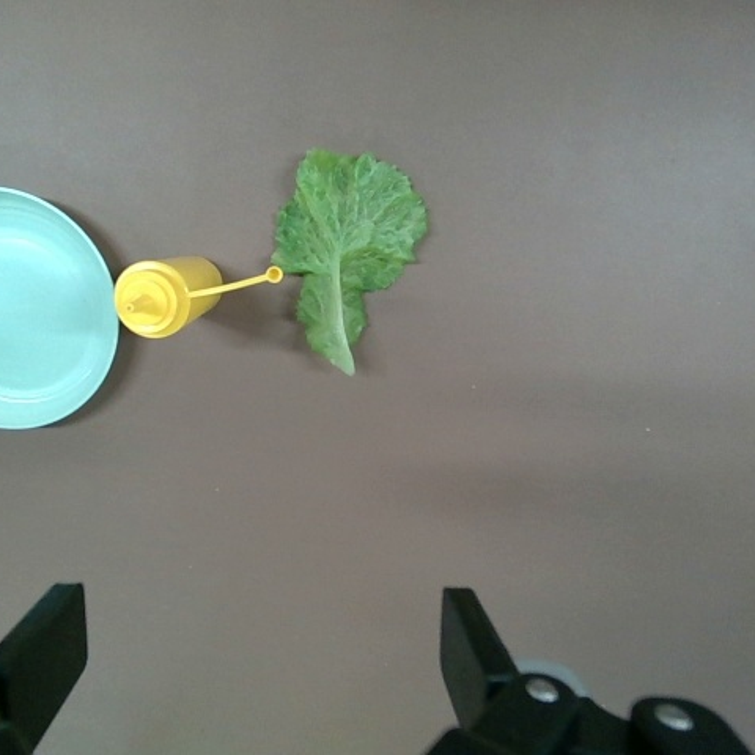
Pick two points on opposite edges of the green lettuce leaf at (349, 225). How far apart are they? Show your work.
Physical size ≈ 13.9 cm
Edge pixels: (299, 319), (384, 163)
Size in the image = √((384 − 299)² + (319 − 163)²) = 178 px
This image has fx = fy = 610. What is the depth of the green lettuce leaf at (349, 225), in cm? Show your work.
Distance from the camera = focal length × physical size ÷ size in the image = 610 × 13.9 ÷ 178 = 47.6 cm
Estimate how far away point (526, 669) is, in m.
0.576
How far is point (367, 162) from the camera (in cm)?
47.4
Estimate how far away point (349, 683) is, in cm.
59.1
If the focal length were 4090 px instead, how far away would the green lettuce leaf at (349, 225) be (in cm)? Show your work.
Distance from the camera = focal length × physical size ÷ size in the image = 4090 × 13.9 ÷ 178 = 319.4 cm
